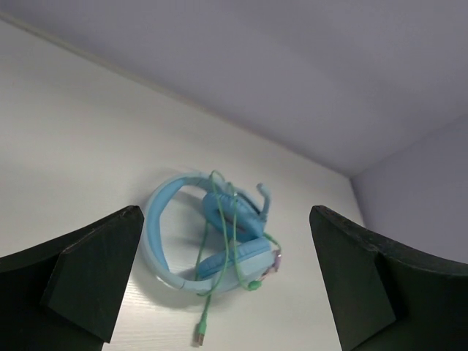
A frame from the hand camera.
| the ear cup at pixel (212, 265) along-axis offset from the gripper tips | 7.4 centimeters |
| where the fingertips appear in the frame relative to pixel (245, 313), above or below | above |
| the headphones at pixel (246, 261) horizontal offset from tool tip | right: 2.0 centimeters |
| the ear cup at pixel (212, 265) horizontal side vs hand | left |
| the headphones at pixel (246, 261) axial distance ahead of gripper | 7.9 centimeters |
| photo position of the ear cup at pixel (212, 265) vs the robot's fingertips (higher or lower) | lower |
